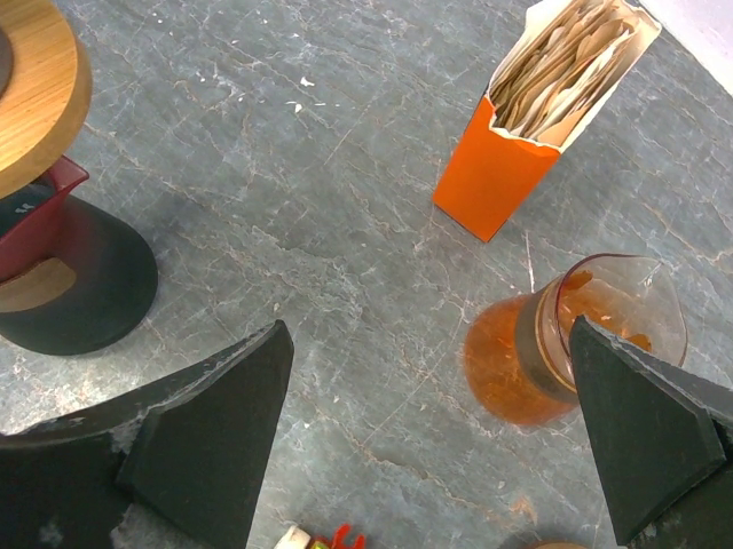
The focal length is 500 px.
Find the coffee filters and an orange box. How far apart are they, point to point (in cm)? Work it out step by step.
Coffee filters: at (564, 52), depth ≈ 28.2 cm
Orange box: at (490, 172), depth ≈ 29.9 cm
Offset across the image ≈ 7.7 cm
Depth offset = 29.9 - 28.2 = 1.7 cm
Total distance = √(offset across the image² + depth offset²) = √(7.7² + 1.7²) = 7.9 cm
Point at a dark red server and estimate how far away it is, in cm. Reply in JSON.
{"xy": [10, 245], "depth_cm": 19.5}
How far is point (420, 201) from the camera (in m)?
0.379
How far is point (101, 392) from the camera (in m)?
0.292
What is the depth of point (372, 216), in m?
0.366
